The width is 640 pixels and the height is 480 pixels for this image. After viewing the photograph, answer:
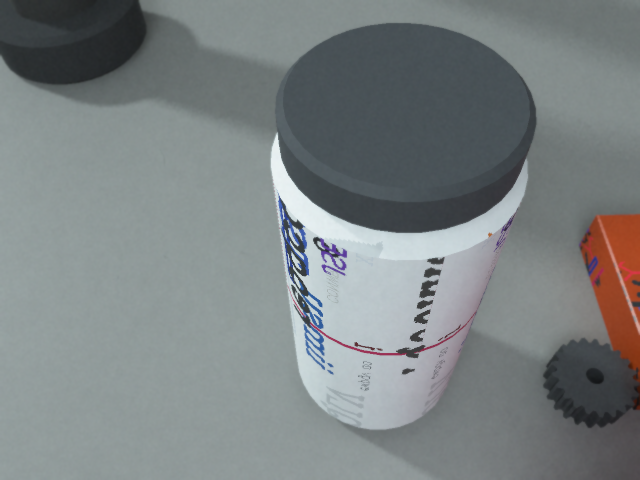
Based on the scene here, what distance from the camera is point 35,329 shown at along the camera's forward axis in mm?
273

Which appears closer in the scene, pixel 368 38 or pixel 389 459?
pixel 368 38

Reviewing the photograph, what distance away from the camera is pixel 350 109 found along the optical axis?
0.446 feet

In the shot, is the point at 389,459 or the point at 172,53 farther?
the point at 172,53

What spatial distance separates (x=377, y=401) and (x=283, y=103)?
11.9 cm

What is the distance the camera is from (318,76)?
5.64 inches

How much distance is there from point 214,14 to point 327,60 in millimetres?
302

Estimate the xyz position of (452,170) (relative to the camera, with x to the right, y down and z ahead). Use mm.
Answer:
(28, -15, 124)

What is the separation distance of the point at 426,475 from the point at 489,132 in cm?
15.4

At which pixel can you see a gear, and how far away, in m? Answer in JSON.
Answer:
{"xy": [585, 395], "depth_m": 0.234}

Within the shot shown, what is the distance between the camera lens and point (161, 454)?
0.780 feet

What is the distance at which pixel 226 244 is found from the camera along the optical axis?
298 mm

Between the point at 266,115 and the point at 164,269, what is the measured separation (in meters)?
0.12

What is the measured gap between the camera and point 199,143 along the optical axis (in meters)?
0.34

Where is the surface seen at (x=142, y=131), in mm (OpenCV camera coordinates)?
(-106, -65, 348)

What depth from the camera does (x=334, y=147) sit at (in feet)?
0.42

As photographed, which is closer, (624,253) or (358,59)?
(358,59)

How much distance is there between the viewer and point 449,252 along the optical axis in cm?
13.6
